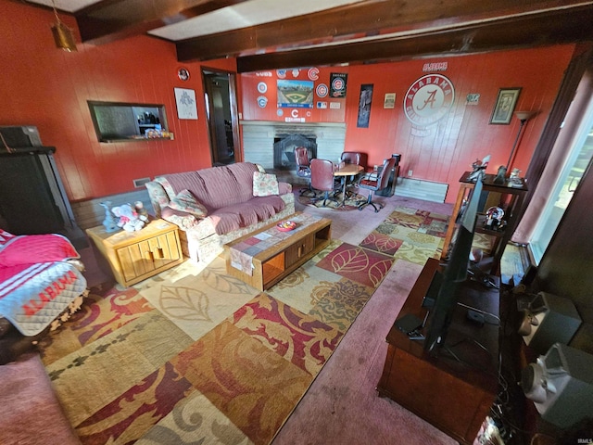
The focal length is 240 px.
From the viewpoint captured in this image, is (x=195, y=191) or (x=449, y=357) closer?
(x=449, y=357)

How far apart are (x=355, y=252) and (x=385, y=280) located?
1.91 feet

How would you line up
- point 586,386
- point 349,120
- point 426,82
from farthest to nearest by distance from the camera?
1. point 349,120
2. point 426,82
3. point 586,386

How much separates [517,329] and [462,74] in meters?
4.20

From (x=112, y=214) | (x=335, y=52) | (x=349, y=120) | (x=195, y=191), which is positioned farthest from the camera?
(x=349, y=120)

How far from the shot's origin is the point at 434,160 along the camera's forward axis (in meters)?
4.68

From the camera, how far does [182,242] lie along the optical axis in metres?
2.75

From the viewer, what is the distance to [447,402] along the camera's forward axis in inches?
47.3

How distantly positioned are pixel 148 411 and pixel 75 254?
150cm

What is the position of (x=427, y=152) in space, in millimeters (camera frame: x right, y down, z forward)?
(2540, -1355, 4691)

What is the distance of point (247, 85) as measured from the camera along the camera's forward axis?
4961 mm

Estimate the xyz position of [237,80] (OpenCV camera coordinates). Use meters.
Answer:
(-1.18, -2.84, 4.84)

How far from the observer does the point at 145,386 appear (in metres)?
1.47

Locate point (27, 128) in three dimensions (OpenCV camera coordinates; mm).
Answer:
(-2842, -993, 2557)

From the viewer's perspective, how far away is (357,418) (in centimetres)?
133

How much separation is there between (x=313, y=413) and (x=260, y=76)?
5484mm

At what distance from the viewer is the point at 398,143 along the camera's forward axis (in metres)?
4.93

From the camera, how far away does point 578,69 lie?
110 inches

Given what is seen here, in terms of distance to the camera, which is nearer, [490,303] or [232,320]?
[490,303]

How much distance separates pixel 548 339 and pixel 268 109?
17.5 feet

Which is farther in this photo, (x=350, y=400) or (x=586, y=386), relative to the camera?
(x=350, y=400)

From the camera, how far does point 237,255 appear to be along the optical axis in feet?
7.35

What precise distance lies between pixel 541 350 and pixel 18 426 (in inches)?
115
